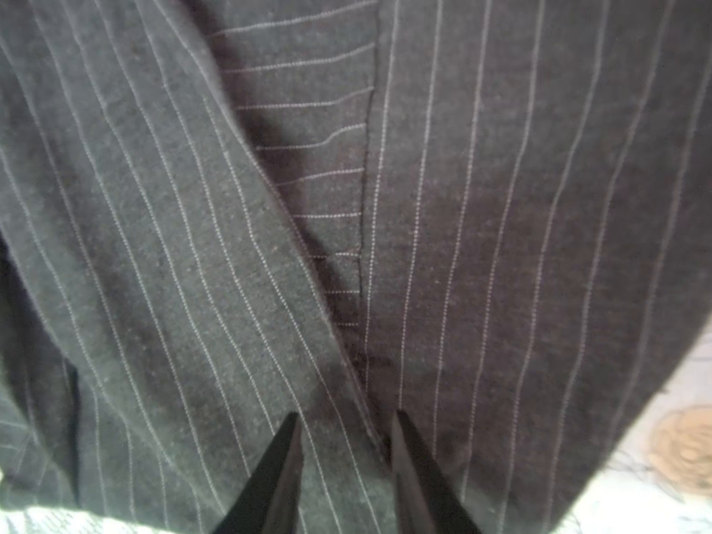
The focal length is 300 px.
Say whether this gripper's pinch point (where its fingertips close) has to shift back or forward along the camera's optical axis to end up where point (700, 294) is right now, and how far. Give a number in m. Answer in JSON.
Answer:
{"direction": "back", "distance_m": 0.018}

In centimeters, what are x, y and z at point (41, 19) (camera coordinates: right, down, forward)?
(-9.9, -7.3, 8.9)

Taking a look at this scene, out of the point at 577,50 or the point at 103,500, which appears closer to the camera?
the point at 577,50

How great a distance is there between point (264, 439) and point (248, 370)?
24 mm

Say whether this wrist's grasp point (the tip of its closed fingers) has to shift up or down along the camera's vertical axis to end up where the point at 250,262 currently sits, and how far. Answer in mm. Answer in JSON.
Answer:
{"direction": "up", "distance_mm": 50}

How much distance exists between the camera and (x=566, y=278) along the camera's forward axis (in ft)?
0.272

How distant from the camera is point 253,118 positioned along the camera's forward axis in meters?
0.088

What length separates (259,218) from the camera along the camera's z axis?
9.1 centimetres

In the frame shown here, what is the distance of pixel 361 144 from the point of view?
0.279 ft

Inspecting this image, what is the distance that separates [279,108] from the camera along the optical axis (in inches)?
3.39

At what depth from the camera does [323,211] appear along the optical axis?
90 mm

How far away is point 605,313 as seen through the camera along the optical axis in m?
0.082

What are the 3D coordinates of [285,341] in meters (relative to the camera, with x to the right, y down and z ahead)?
(-0.023, 0.023, 0.099)

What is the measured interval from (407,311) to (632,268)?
5.8 centimetres

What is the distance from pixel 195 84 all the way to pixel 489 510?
15.4cm

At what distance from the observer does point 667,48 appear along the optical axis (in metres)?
0.072

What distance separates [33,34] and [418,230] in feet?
0.438

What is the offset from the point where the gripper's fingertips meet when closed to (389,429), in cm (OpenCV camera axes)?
(1.5, 0.2, 0.5)

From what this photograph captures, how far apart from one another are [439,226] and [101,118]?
11.0 cm

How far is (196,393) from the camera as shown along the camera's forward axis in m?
0.107

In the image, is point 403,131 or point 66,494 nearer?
point 403,131

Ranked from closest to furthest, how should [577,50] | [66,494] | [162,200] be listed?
[577,50] → [162,200] → [66,494]

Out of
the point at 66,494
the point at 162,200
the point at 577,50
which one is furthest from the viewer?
the point at 66,494

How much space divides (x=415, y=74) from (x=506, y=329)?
0.234ft

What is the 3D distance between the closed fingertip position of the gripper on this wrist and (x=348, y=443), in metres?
0.010

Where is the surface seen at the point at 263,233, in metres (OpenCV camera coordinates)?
(-0.029, -0.010, 0.092)
